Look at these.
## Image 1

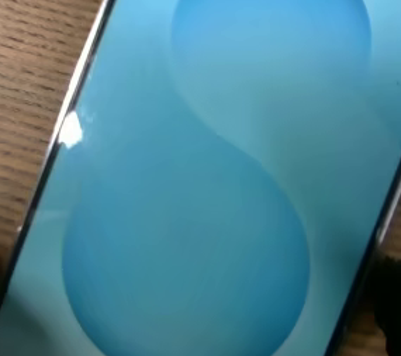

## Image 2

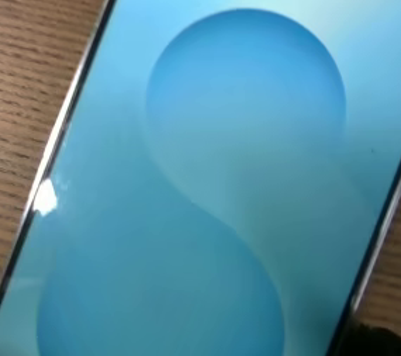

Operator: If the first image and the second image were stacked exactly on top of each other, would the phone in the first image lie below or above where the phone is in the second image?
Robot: Above
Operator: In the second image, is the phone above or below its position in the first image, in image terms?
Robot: Below
